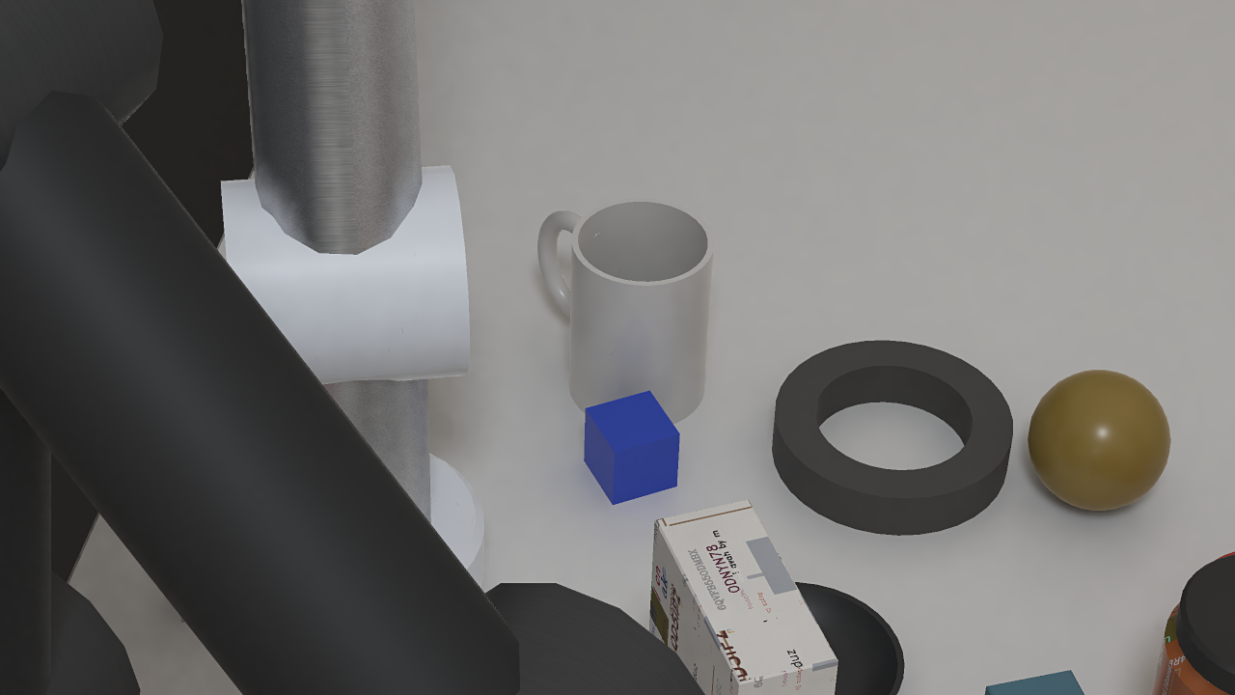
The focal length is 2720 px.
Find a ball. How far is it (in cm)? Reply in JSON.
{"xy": [1099, 440], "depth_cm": 125.5}
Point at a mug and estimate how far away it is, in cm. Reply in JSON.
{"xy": [633, 316], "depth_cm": 128.8}
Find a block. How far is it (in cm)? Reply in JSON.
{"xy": [631, 447], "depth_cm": 127.4}
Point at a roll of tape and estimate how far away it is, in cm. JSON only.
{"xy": [883, 488], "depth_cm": 127.2}
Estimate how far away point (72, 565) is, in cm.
193.1
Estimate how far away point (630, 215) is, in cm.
133.0
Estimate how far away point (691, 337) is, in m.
1.31
